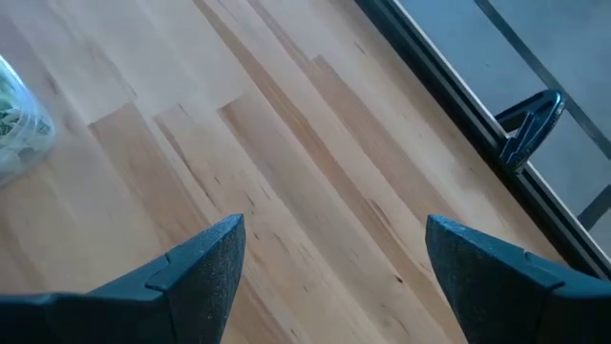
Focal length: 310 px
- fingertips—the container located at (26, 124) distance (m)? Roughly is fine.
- 0.22 metres away.
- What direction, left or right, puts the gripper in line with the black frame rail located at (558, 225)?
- Right, no doubt.
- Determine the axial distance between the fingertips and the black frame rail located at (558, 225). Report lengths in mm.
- Close to 154 millimetres.
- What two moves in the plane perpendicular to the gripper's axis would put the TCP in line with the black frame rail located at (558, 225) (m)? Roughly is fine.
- It's 0.22 metres right and 0.09 metres down.
